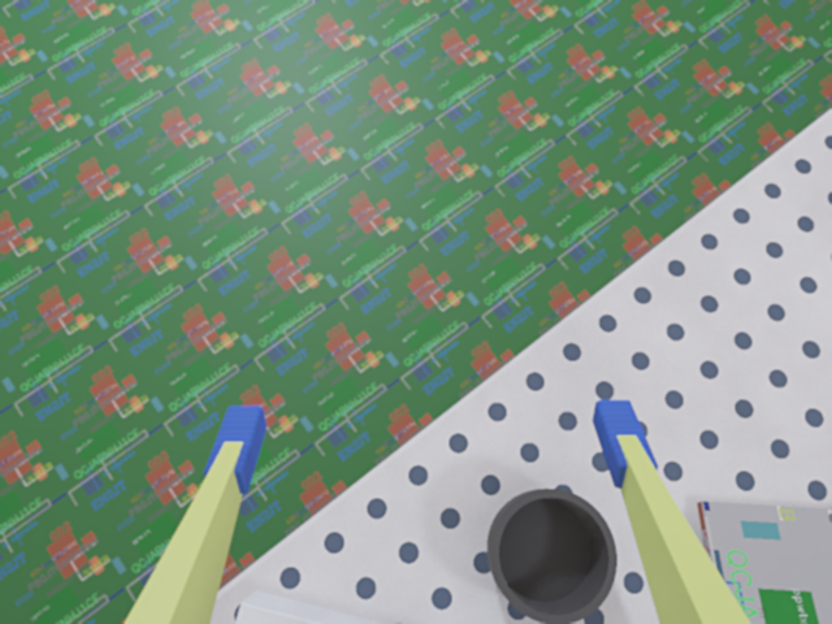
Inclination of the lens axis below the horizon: 75 deg
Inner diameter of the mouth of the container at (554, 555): 0.04 meters
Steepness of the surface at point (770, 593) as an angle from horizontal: 14 deg
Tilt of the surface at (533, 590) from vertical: 89 deg
